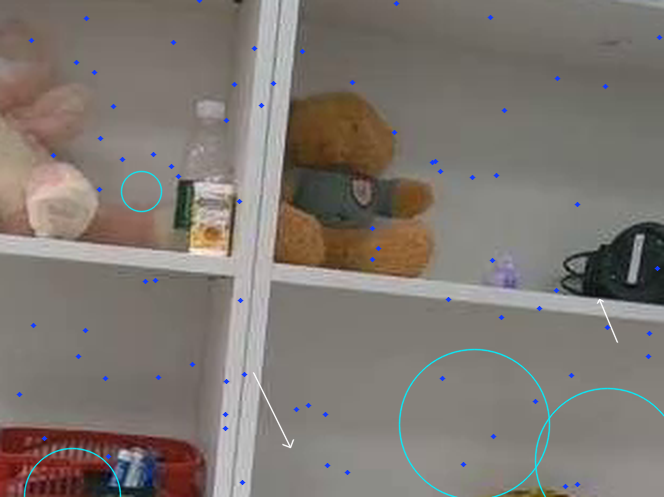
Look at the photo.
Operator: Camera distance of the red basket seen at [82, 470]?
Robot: 856 millimetres
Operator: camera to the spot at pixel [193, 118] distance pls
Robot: 1094 millimetres
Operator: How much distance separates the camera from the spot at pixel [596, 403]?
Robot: 1221 millimetres
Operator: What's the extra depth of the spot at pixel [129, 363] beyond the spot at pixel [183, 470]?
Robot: 164 millimetres
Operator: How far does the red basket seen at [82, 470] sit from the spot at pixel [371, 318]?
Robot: 449 millimetres
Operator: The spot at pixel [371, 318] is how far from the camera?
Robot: 1140 millimetres
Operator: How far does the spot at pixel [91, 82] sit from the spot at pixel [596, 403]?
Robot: 821 millimetres
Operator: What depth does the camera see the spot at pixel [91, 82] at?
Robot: 1062 millimetres
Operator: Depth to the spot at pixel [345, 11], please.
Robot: 1080 millimetres
